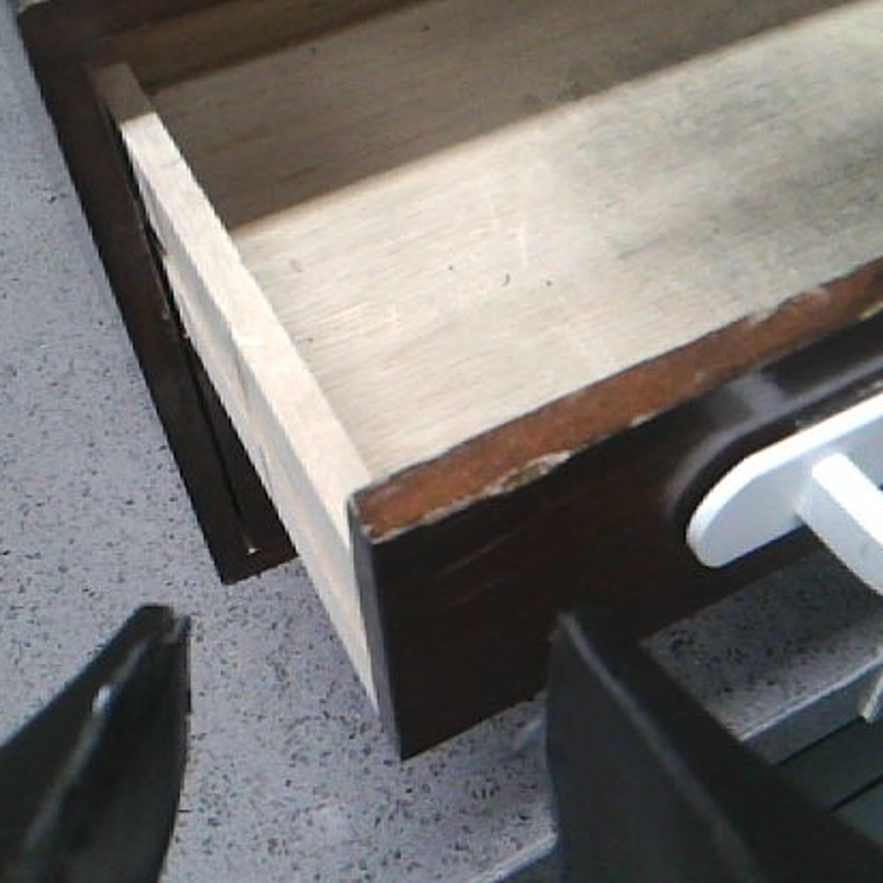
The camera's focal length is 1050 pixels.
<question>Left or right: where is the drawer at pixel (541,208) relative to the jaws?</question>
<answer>Right, no doubt.</answer>
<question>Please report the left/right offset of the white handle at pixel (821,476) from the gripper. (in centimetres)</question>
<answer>7.4 cm to the right, roughly.</answer>
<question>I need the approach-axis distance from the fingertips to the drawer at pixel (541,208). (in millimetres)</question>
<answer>Looks like 187 mm.</answer>
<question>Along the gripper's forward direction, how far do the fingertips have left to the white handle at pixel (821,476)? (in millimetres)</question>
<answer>Close to 55 mm.</answer>
